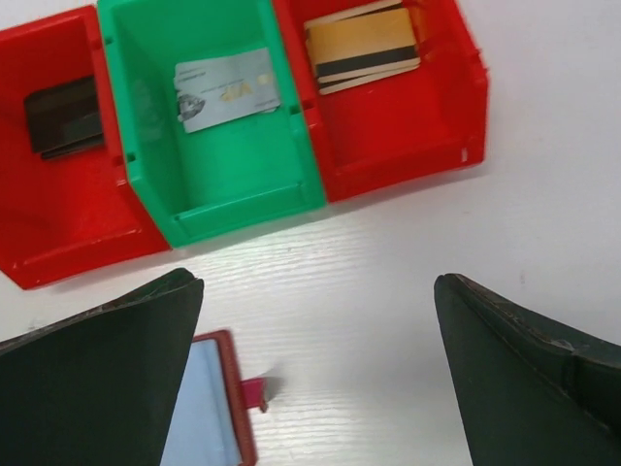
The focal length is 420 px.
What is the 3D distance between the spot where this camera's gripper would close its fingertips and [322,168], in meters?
0.150

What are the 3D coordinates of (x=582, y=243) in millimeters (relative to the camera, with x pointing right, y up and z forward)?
(211, -8, 315)

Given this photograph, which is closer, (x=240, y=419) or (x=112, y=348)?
(x=112, y=348)

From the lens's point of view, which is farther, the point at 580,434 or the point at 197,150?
the point at 197,150

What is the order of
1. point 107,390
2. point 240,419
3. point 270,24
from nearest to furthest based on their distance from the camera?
point 107,390, point 270,24, point 240,419

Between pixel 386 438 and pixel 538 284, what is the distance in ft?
0.534

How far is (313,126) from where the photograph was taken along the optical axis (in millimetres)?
266

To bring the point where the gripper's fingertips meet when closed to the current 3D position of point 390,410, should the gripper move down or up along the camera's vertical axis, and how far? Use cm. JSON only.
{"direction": "down", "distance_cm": 11.5}

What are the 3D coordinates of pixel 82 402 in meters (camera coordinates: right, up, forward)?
(-0.043, -0.032, 0.079)

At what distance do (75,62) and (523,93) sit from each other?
365 mm

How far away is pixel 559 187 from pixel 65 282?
1.344 ft

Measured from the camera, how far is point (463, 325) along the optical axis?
0.121 metres

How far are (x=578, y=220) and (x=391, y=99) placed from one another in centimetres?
17.6

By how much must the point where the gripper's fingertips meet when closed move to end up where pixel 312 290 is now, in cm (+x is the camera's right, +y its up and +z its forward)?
(0.0, -2.8, 18.2)

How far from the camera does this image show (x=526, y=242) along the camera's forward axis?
12.57 inches

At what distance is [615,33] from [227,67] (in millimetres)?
328

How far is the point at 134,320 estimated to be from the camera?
0.329 feet

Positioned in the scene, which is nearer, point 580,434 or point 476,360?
point 580,434

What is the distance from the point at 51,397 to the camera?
70mm

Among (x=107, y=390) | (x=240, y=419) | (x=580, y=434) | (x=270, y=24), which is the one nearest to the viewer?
(x=580, y=434)

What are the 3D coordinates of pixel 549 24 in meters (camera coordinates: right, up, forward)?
(0.203, 0.177, 0.344)

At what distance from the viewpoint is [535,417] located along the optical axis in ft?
0.264

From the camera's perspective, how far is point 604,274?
1.015 feet

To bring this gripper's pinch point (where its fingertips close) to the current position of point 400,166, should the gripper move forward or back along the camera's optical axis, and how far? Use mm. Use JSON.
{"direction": "forward", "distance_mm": 150}

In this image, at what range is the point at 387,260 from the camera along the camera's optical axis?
32.8 cm

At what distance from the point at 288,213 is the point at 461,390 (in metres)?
0.208

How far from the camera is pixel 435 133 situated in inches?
13.21
